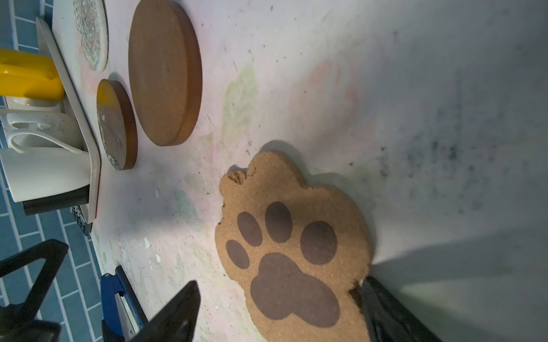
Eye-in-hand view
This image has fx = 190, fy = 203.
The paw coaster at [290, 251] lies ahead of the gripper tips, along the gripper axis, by 0.021 m.
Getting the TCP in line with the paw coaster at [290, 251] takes 0.008 m to the right and 0.002 m up.
